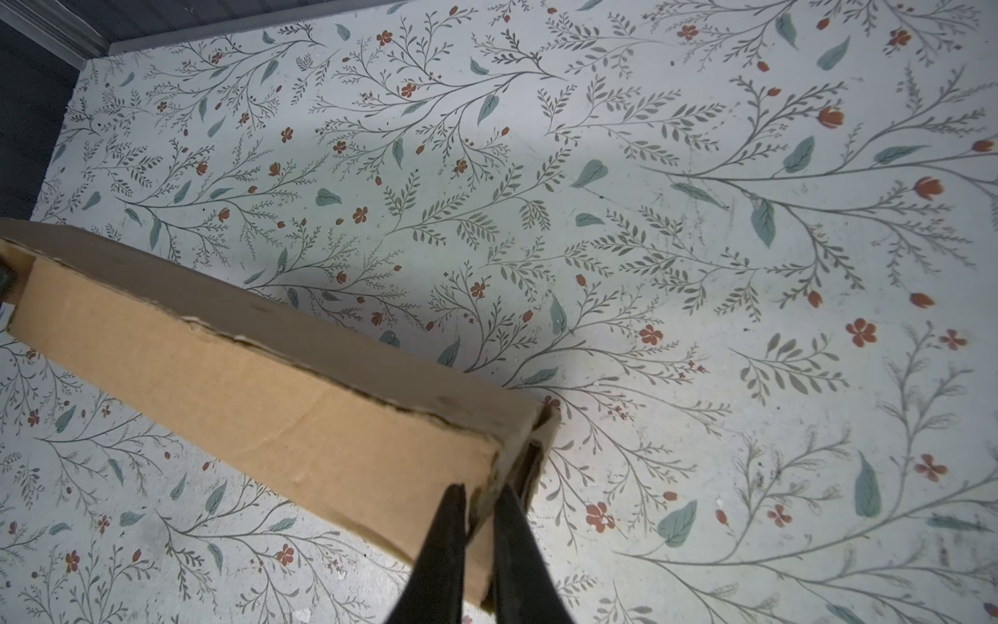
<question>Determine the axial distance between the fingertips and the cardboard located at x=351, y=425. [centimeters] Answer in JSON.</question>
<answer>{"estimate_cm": 3.3}</answer>
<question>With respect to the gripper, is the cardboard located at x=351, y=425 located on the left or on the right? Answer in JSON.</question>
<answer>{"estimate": "left"}</answer>
